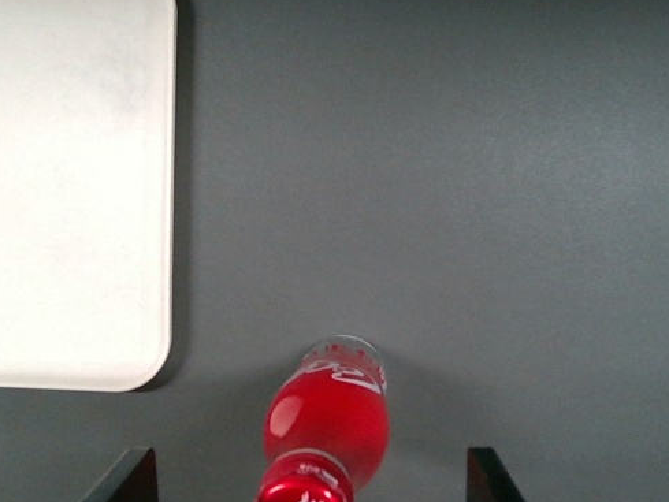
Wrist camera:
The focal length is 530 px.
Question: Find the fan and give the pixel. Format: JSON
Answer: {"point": null}

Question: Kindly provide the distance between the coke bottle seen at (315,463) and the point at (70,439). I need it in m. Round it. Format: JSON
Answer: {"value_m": 0.25}

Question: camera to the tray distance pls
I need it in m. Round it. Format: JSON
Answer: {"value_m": 0.33}

